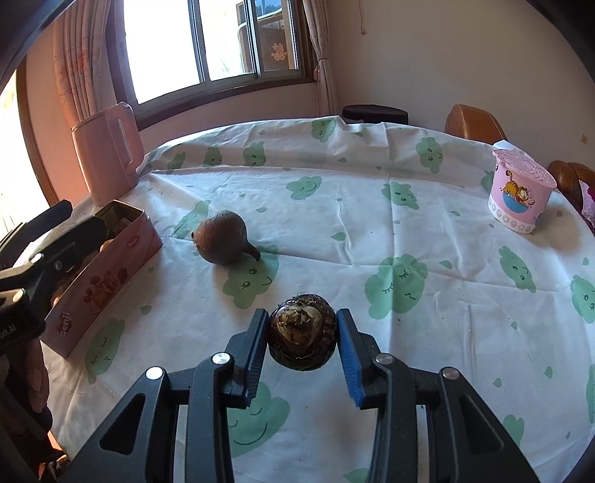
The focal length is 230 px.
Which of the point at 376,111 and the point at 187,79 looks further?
the point at 376,111

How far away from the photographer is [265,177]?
1.058 ft

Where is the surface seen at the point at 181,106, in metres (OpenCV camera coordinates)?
(-0.689, -0.872, 0.982)

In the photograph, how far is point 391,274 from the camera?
0.17 m

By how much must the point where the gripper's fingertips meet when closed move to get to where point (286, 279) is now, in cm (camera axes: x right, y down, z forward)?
(-1.2, -1.7, 5.4)

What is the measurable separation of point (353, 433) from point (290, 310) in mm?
80

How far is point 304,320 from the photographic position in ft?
0.35

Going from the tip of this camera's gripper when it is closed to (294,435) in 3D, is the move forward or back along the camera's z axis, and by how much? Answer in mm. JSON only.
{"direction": "back", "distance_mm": 30}

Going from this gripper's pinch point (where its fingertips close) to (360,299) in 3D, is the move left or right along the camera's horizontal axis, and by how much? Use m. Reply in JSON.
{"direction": "right", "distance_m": 0.043}

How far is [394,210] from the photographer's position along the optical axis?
0.23m

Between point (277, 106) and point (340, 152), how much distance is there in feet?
5.53

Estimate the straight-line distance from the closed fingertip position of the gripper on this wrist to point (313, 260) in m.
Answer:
0.07

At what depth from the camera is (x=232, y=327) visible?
0.508ft

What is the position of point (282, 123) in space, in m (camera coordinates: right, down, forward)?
(-0.031, -0.233, 0.354)

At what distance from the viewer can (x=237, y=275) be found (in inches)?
7.49

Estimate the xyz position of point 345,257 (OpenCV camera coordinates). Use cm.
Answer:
(3.8, 0.1, 19.3)

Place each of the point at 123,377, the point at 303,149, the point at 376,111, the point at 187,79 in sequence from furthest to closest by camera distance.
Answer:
the point at 376,111 → the point at 187,79 → the point at 303,149 → the point at 123,377

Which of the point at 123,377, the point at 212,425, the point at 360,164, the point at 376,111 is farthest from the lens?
the point at 376,111

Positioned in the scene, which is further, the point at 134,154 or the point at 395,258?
the point at 134,154

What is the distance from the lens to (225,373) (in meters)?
0.07

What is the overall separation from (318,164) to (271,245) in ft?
0.59

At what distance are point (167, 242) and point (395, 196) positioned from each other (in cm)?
27.9

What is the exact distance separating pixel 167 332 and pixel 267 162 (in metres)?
0.30

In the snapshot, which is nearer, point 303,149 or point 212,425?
point 212,425

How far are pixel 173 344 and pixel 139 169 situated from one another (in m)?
0.50

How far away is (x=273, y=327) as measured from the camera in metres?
0.11

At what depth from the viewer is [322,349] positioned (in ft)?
0.33
